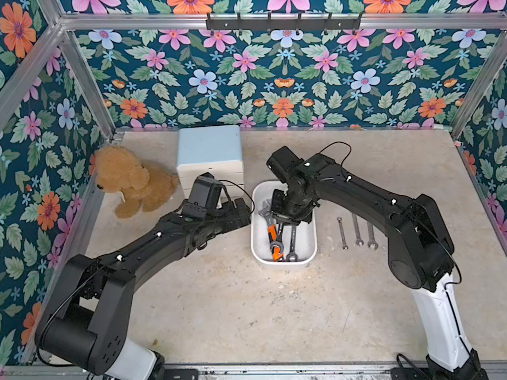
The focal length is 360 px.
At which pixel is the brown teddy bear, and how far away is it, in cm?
(140, 185), 92.2 cm
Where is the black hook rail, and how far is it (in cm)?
(300, 24), 94.0 cm
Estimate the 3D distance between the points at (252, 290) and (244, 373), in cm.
17.7
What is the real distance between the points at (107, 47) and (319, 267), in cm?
83.9
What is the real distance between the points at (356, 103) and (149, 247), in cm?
85.7
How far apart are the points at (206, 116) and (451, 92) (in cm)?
80.0
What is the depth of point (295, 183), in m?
0.713
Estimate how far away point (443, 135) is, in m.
1.224
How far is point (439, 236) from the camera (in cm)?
57.6
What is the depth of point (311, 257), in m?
0.872
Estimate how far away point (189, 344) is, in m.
0.819
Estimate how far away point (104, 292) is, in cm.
45.3
